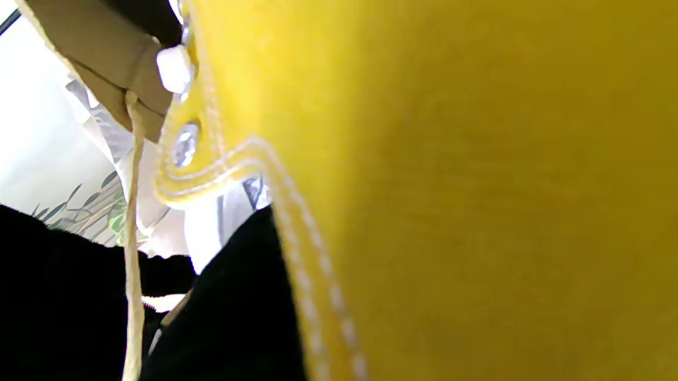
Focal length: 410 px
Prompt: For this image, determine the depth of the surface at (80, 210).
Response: approximately 69.3 cm

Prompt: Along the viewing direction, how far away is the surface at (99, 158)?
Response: approximately 76.1 cm

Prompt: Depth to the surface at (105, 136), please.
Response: approximately 75.8 cm

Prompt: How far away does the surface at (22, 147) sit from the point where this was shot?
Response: approximately 80.2 cm

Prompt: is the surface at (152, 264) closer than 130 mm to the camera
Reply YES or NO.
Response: NO

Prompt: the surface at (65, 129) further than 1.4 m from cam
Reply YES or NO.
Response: NO

